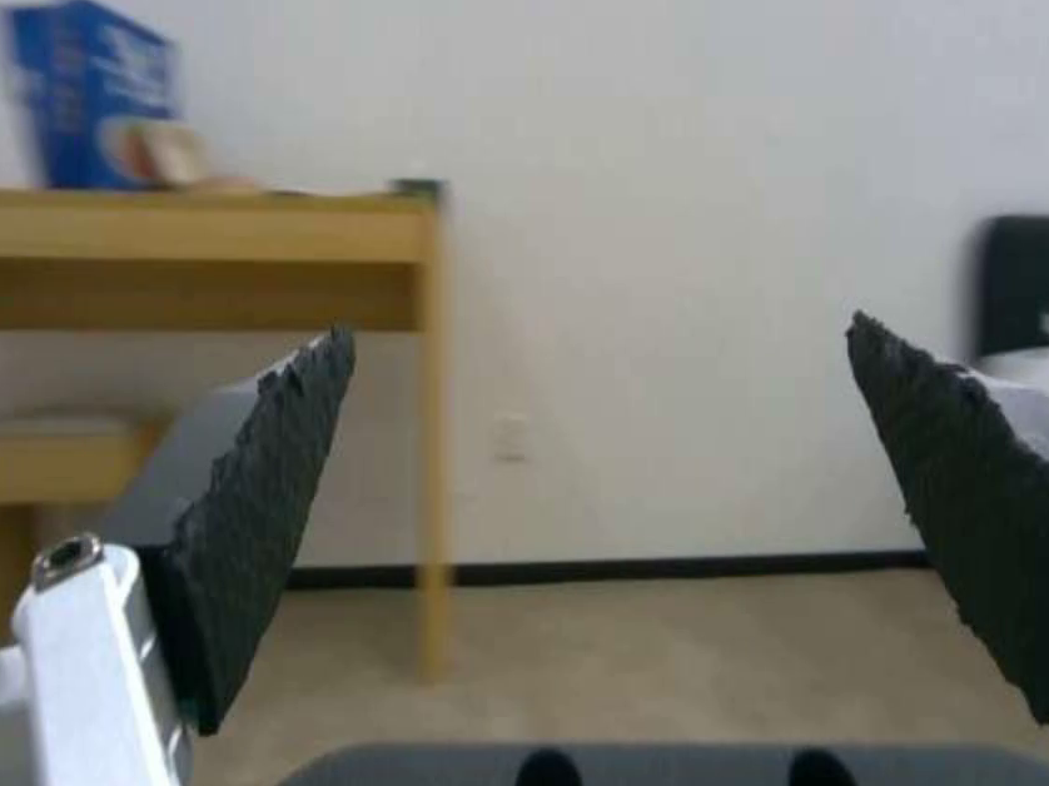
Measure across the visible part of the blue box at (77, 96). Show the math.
True size ≈ 34.3 cm
Edge pixels: (18, 106), (174, 81)
Size in pixels = √((174 - 18)² + (106 - 81)²) = 158 px
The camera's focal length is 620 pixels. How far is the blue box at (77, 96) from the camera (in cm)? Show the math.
Depth = focal length · true size / size in pixels = 620 · 34.3 / 158 = 134.6 cm
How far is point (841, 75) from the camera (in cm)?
188.4
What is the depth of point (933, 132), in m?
1.918
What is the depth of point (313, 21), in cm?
167.6
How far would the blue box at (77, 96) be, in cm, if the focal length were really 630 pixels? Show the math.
Depth = focal length · true size / size in pixels = 630 · 34.3 / 158 = 136.8 cm
